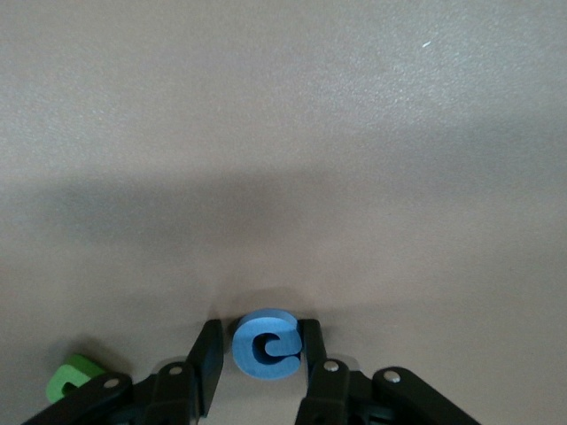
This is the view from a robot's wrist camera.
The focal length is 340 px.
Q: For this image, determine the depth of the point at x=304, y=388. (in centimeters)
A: 16.1 cm
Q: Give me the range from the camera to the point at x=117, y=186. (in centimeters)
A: 14.2 cm
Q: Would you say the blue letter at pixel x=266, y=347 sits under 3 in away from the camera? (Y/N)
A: N
